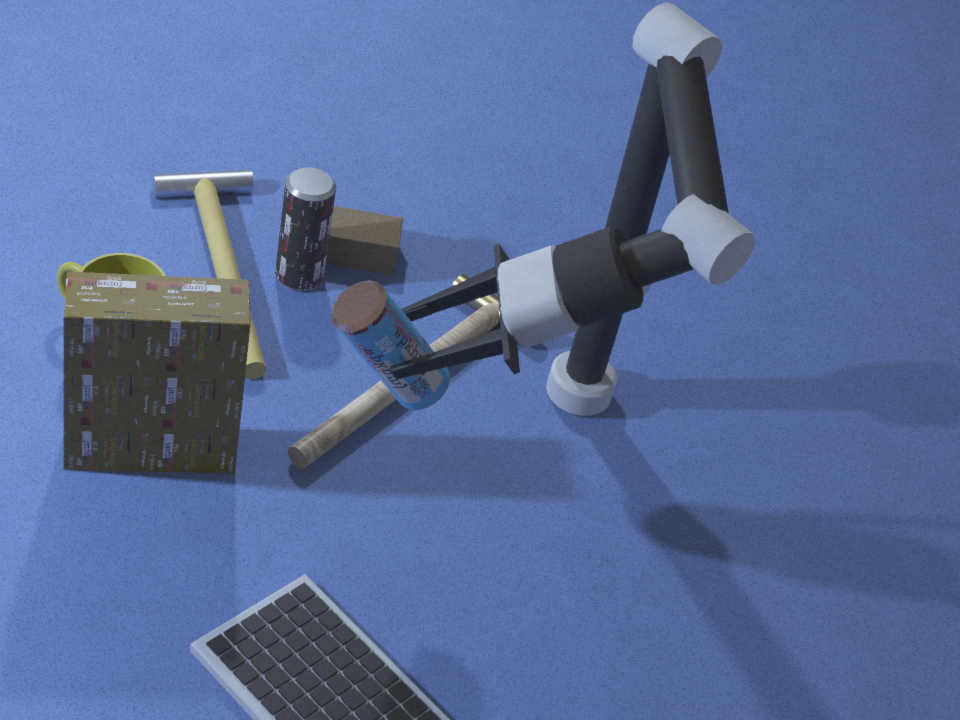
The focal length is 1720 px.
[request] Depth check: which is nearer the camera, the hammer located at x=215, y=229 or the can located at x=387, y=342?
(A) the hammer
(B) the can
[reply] B
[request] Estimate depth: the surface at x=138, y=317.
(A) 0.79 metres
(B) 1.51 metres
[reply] B
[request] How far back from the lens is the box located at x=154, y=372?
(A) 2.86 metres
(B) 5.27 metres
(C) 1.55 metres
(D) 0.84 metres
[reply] C
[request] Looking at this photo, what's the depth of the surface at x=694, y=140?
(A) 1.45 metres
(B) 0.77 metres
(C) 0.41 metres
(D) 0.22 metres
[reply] A
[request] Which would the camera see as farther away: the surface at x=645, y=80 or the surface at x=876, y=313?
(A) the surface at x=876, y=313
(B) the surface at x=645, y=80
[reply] A
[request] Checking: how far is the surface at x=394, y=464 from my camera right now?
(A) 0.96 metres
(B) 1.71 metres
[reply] B
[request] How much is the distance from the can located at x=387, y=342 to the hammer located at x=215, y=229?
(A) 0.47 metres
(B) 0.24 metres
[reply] A
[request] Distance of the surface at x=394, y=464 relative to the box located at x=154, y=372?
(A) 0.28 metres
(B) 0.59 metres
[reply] A
